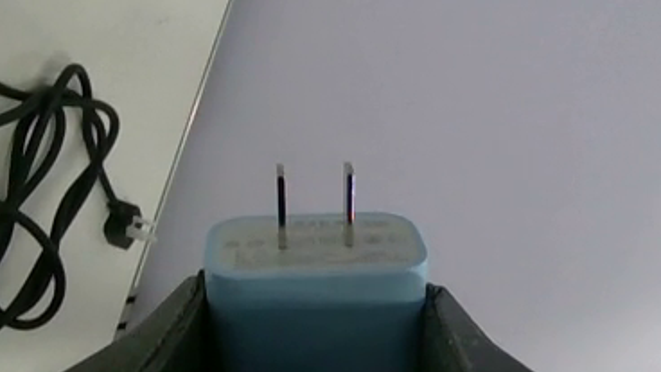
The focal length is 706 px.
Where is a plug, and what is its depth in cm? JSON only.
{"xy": [316, 317], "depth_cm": 12.5}
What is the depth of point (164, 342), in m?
0.10
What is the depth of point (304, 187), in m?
0.77
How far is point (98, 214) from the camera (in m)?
0.59
